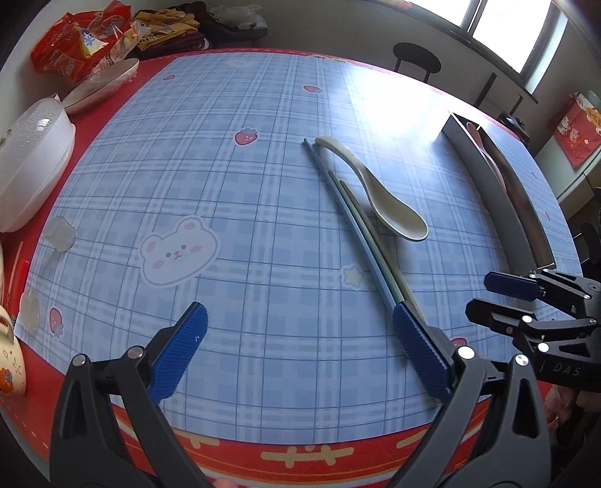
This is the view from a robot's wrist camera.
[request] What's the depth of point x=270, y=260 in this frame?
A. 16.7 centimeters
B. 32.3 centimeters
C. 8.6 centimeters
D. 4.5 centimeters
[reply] A
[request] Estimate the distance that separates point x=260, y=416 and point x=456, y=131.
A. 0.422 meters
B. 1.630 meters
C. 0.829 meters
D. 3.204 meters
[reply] A
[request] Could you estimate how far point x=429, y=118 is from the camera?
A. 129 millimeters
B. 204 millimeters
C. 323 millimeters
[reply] C
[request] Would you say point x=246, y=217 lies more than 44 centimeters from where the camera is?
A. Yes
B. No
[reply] B
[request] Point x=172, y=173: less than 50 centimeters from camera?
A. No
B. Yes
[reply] B
